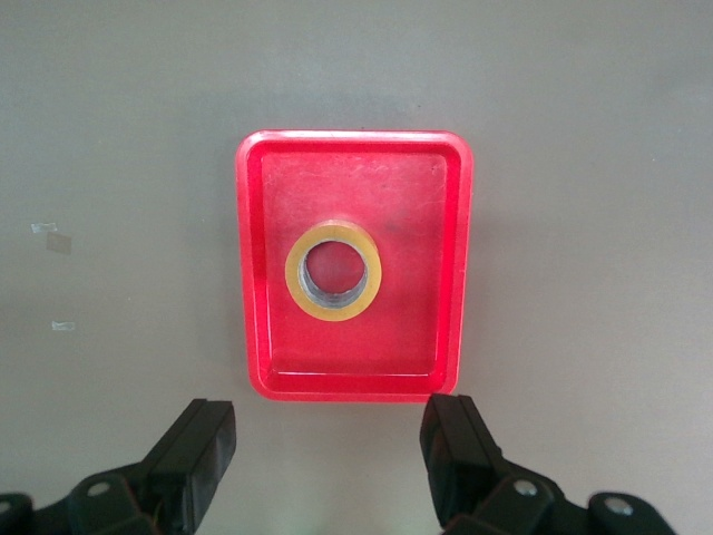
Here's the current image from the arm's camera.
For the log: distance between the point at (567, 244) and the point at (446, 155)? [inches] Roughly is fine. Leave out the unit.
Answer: 7
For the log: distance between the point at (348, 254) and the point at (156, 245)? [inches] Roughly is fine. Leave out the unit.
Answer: 9
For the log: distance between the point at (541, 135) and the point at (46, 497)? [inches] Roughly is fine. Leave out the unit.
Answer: 33
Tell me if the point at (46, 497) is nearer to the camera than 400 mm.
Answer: No
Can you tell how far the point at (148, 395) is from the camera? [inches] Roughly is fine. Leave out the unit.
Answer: 23
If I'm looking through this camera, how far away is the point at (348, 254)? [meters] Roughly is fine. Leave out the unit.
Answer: 0.54
